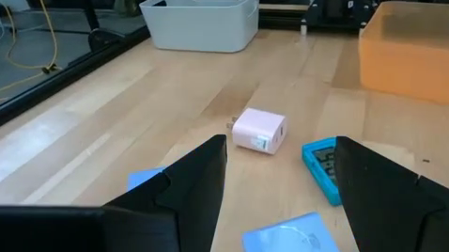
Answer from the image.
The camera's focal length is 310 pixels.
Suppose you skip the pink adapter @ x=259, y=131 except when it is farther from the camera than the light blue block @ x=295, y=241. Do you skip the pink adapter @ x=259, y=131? no
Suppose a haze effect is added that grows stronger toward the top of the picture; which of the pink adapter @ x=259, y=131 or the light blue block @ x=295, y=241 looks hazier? the pink adapter
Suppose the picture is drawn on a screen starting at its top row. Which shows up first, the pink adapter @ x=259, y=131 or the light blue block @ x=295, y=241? the pink adapter
